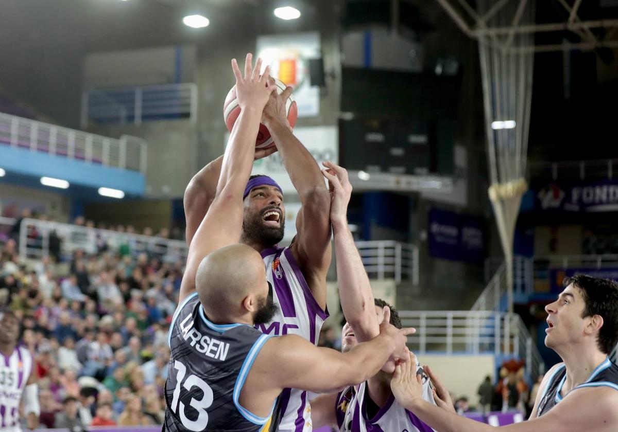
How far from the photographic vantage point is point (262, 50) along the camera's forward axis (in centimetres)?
2125

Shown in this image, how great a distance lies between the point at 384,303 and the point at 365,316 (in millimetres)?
513

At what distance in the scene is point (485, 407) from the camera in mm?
14992

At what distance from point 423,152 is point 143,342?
30.3 feet

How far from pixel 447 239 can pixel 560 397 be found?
21.2 m

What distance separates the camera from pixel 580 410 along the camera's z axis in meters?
3.52

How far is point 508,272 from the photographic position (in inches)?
799

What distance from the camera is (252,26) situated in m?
21.7

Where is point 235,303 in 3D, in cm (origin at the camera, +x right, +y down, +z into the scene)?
(-27, 33, 298)

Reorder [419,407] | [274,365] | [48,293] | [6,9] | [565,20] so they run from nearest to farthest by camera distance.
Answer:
1. [274,365]
2. [419,407]
3. [48,293]
4. [565,20]
5. [6,9]

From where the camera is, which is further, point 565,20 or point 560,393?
point 565,20

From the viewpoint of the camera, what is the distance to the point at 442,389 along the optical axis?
13.2ft

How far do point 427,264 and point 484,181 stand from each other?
3.85 meters

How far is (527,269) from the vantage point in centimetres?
2617

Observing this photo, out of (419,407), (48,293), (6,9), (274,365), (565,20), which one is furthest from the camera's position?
(6,9)

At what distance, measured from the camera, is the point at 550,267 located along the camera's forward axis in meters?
25.8

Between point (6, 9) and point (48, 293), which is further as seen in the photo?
point (6, 9)

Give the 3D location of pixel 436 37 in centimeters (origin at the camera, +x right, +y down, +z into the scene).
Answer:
(370, -520, 2327)

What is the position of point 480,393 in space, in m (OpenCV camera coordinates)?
(3.26, 3.37, 15.23)

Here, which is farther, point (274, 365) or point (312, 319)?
point (312, 319)

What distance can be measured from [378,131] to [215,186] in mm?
16808

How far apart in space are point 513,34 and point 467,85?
5.45m

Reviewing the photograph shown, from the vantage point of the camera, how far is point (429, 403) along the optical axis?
11.9 feet
